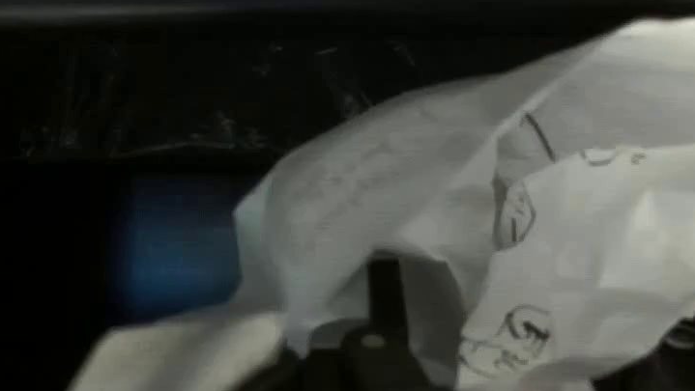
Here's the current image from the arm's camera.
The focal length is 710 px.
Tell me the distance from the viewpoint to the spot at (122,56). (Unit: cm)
50.0
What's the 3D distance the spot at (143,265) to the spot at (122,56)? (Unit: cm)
23.3
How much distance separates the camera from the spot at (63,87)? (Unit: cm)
50.4
